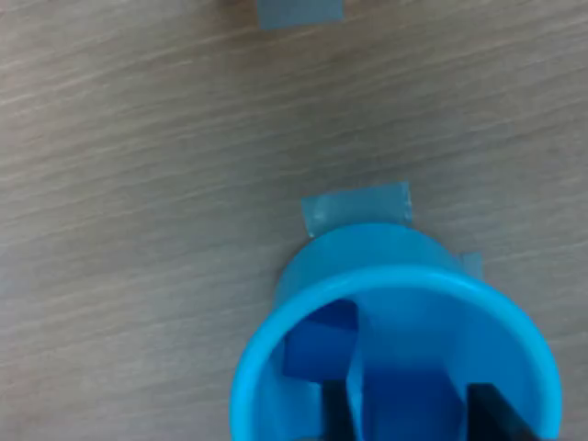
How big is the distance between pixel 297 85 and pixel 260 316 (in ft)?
0.326

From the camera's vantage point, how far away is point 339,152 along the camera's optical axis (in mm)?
223

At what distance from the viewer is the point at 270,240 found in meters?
0.235

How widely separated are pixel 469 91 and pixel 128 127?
0.133 m

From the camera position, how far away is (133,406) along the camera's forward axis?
0.261 meters

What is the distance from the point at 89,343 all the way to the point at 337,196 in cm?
12.9

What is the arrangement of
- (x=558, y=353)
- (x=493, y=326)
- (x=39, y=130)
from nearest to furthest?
(x=493, y=326), (x=39, y=130), (x=558, y=353)

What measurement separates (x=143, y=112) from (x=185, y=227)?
0.161 ft

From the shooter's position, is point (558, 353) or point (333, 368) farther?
point (558, 353)

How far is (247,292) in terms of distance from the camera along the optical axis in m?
0.243

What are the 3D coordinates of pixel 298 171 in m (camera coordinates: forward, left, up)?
(0.226, -0.002, 0.021)

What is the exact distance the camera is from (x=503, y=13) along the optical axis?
207 millimetres

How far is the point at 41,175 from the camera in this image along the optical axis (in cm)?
23.0

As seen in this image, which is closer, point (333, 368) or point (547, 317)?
point (333, 368)

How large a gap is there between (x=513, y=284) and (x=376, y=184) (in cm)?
7.3

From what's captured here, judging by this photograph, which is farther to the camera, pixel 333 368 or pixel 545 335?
pixel 545 335

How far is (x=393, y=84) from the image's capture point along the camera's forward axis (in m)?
0.215

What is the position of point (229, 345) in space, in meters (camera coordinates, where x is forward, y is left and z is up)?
(0.250, 0.028, -0.055)

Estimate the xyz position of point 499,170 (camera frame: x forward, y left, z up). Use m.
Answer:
(0.223, -0.081, 0.020)

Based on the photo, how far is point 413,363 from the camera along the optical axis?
0.246m

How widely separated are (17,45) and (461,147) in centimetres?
17.5

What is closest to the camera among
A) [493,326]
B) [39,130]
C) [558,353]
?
[493,326]

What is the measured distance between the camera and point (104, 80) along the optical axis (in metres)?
0.219
